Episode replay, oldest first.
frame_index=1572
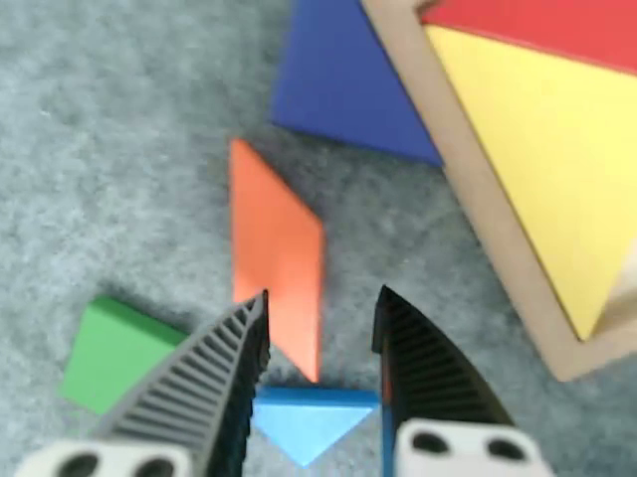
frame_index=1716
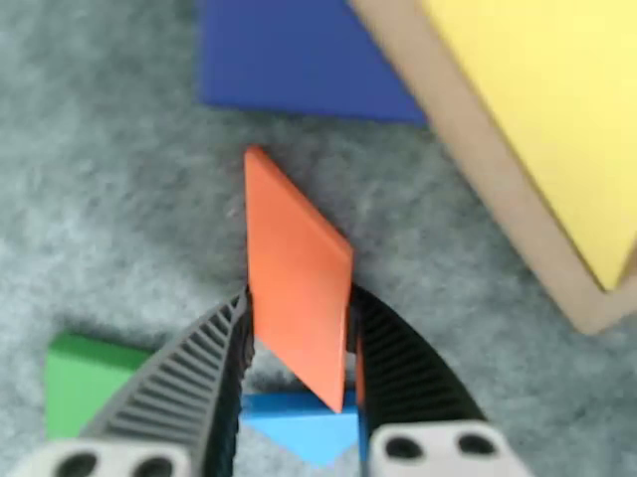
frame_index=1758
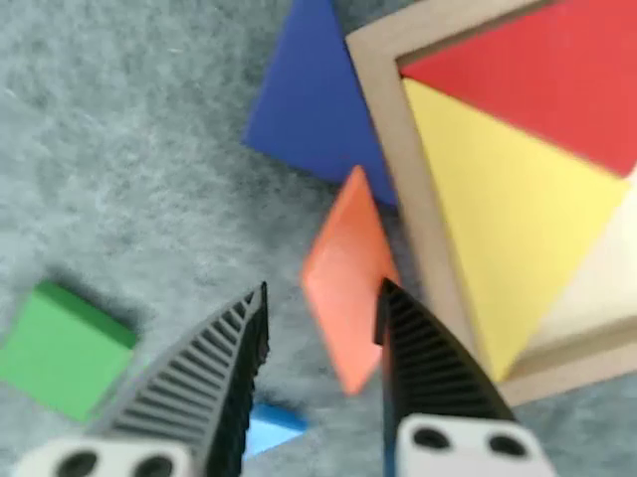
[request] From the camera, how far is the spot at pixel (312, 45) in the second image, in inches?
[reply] 3.3 inches.
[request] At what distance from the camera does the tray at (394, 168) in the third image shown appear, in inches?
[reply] 4.6 inches.
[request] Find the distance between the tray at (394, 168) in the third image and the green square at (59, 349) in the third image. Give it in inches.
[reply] 4.5 inches.
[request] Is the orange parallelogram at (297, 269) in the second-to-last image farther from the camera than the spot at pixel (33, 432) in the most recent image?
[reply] No.
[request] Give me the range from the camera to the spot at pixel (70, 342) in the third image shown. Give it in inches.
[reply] 5.5 inches.
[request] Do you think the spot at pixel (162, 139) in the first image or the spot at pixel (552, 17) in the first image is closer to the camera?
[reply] The spot at pixel (552, 17) in the first image.
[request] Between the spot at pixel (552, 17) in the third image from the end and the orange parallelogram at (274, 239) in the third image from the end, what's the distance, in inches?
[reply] 3.3 inches.
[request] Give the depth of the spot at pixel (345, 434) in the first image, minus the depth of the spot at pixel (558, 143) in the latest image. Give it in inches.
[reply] 1.6 inches.
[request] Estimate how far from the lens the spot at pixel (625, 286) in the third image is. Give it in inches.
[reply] 5.1 inches.
